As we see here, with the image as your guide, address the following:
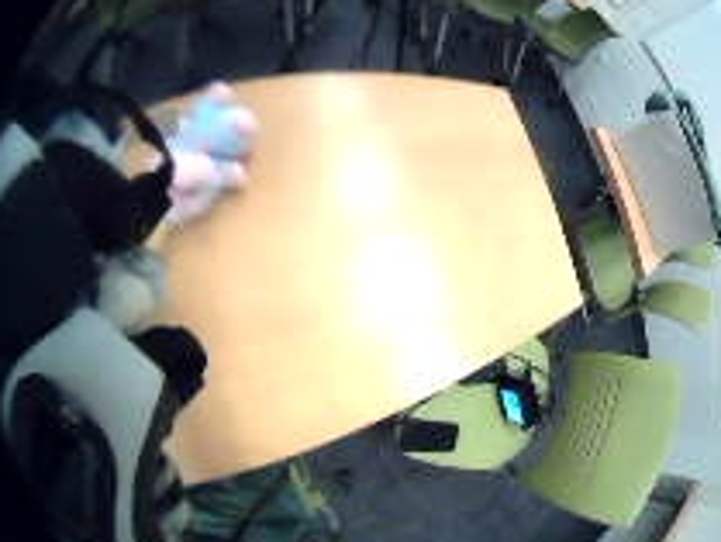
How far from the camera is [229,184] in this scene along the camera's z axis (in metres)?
0.241

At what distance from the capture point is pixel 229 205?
0.881ft

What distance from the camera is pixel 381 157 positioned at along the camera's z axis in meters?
0.298

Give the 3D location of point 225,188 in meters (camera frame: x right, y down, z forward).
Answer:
(-0.132, -0.080, 0.243)

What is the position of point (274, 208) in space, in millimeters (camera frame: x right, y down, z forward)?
(-90, -64, 272)

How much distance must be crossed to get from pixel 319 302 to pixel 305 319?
2.2 cm

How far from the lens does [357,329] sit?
275 mm

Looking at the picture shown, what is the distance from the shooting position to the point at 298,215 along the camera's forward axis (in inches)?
10.85

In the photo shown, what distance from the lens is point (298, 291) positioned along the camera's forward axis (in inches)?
10.59

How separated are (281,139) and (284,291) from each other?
16.5 cm

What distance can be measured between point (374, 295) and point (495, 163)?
0.256m

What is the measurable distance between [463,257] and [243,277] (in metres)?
0.249

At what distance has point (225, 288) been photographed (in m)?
0.256

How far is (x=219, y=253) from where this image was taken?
25.8cm

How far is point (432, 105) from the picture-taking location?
0.326 m

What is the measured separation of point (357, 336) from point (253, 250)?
13.7 cm

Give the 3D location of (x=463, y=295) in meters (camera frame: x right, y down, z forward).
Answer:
(0.125, 0.028, 0.300)

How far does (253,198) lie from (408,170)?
17.5 centimetres
